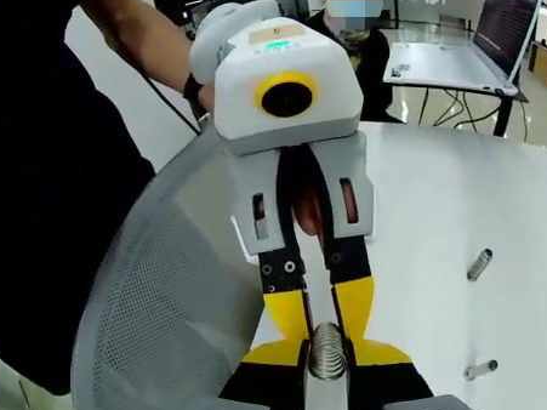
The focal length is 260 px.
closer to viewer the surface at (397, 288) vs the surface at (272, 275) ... the surface at (272, 275)
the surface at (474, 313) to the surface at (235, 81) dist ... 32.3 cm
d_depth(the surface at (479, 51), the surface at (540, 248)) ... 17.5 cm
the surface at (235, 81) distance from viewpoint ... 10.2 cm
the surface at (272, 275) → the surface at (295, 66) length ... 10.0 cm
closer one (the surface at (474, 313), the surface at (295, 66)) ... the surface at (295, 66)
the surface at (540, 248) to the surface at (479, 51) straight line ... 50.0 cm
